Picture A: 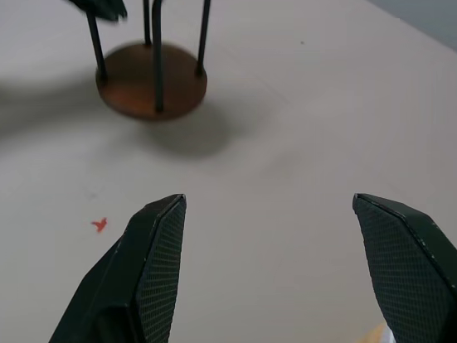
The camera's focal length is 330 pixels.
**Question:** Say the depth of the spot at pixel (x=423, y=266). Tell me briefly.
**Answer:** Somewhere near 6.6 cm.

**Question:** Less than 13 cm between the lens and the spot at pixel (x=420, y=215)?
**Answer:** Yes.

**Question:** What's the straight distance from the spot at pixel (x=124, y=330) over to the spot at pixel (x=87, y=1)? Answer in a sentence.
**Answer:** It's about 21.3 cm.

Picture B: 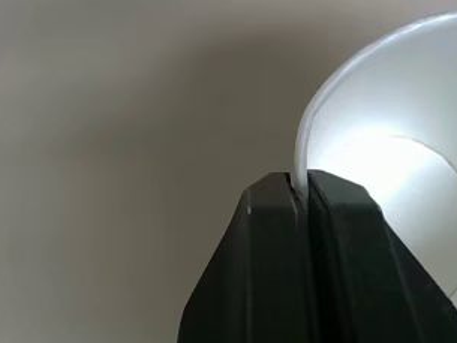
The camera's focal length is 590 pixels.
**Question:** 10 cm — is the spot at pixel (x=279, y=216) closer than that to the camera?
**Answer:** Yes.

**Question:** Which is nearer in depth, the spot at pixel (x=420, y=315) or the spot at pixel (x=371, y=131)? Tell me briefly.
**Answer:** Closer: the spot at pixel (x=420, y=315)

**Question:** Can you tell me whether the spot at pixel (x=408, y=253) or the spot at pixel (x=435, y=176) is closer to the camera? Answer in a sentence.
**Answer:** The spot at pixel (x=408, y=253) is closest.

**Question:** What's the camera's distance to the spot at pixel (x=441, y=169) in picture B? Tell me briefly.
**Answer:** 14.8 cm, roughly.

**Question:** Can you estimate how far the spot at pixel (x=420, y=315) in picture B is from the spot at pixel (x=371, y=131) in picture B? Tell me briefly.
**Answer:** Roughly 8.5 cm.

